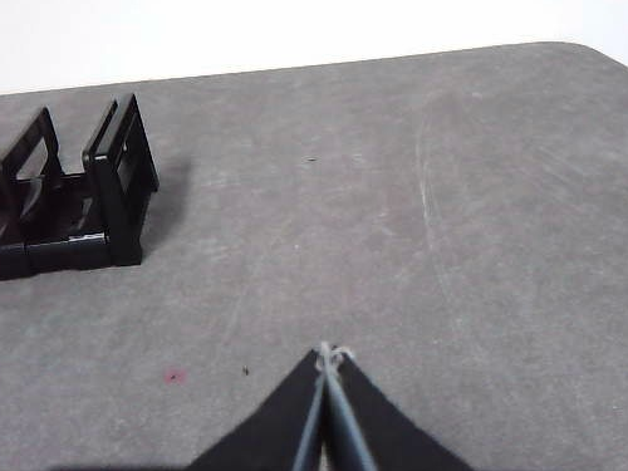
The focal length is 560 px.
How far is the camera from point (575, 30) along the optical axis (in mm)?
725

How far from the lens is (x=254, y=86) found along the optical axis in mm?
685

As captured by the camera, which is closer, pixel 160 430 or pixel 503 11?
pixel 160 430

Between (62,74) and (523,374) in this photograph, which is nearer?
(523,374)

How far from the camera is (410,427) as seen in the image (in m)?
0.09

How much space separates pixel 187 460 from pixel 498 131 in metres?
0.40

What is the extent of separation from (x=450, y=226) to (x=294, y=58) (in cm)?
42.0

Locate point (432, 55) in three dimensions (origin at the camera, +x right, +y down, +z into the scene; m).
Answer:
(0.154, -0.232, 0.738)

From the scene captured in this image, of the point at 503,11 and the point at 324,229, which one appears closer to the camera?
the point at 324,229

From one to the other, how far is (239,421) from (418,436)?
0.614 ft

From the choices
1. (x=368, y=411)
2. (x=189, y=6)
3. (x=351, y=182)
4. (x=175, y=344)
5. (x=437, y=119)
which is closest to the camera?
(x=368, y=411)

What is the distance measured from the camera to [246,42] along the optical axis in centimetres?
71.2

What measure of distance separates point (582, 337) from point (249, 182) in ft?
0.92

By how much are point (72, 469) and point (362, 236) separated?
219mm

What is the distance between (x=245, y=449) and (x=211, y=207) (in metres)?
0.36

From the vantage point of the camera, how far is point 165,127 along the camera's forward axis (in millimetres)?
586

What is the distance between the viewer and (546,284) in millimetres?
325

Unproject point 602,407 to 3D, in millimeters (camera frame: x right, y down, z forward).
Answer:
(129, 77, 249)

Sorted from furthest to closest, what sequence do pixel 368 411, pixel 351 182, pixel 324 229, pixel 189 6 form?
1. pixel 189 6
2. pixel 351 182
3. pixel 324 229
4. pixel 368 411

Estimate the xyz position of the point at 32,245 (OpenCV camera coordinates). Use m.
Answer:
(-0.180, 0.007, 0.369)

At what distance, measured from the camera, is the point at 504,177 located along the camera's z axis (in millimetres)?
440

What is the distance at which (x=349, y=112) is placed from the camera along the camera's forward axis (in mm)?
588

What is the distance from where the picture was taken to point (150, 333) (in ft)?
1.04
